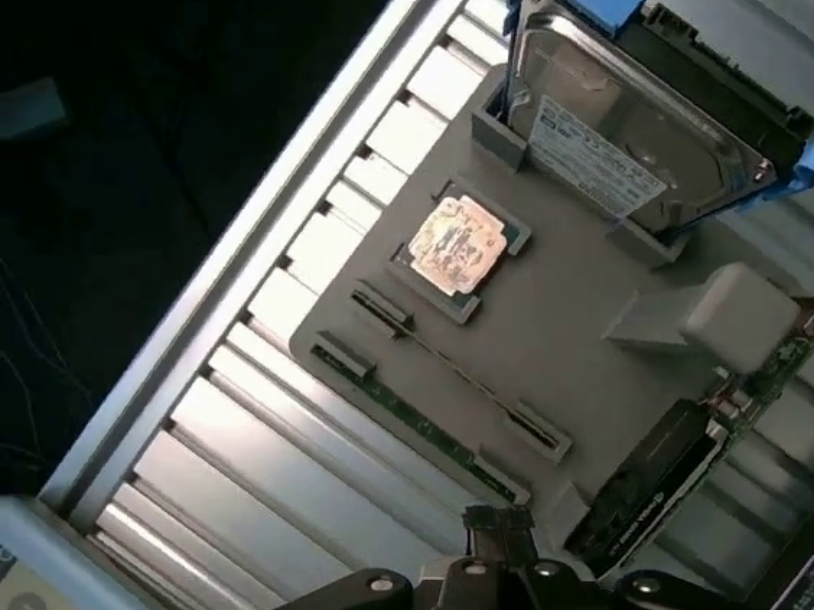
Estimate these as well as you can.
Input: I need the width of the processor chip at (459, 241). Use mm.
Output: 44 mm
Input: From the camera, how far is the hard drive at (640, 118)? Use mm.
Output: 191 mm
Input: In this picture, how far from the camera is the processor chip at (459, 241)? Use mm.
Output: 308 mm
